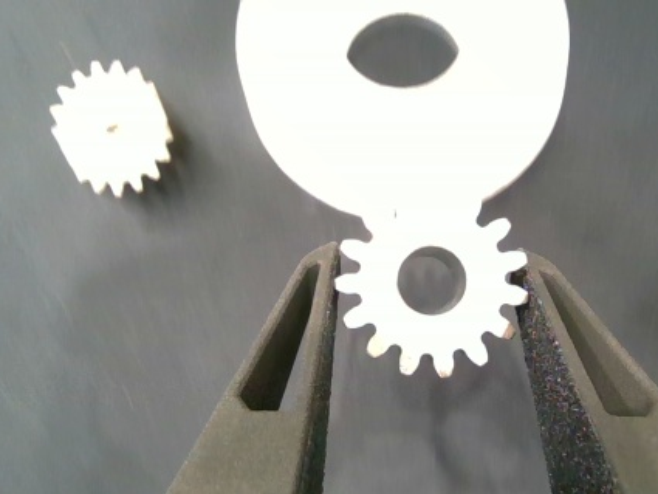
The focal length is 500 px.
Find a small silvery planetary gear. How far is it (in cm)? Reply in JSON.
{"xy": [110, 129], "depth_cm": 19.6}
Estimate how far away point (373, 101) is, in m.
0.217
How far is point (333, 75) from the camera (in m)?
0.218
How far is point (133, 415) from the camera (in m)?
0.203
